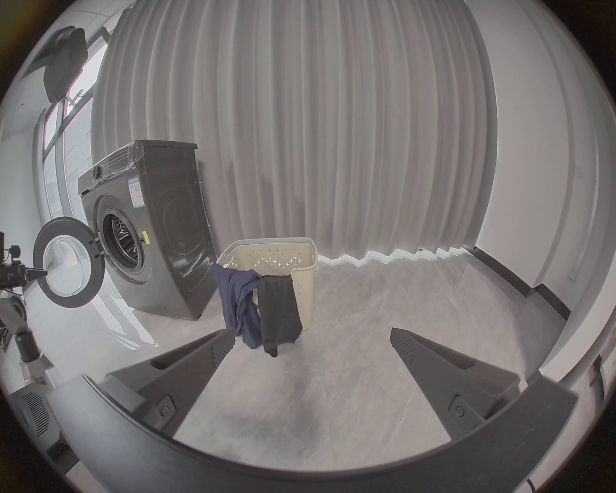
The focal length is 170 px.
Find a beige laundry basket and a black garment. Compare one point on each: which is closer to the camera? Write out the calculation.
Beige laundry basket: at (292, 257), depth ≈ 78.9 cm
Black garment: at (278, 311), depth ≈ 54.9 cm
Compare the depths: 54.9 < 78.9
Closer to the camera: black garment
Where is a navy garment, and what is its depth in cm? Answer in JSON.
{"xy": [235, 299], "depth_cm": 52.6}
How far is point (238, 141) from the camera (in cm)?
81.8
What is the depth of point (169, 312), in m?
0.678
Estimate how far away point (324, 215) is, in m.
1.063
